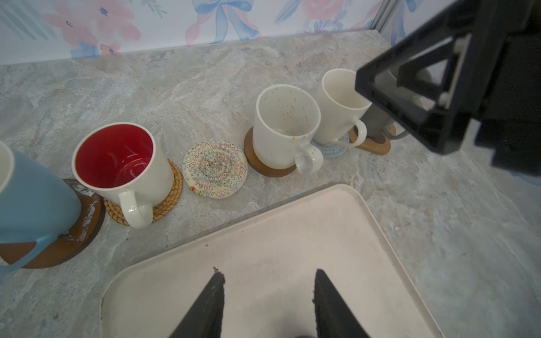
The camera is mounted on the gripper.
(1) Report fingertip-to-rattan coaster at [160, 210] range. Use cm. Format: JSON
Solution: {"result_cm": 23.7}
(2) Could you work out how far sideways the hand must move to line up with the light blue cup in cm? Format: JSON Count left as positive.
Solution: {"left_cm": 23.1}
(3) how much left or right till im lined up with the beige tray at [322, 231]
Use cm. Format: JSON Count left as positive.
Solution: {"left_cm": -9.0}
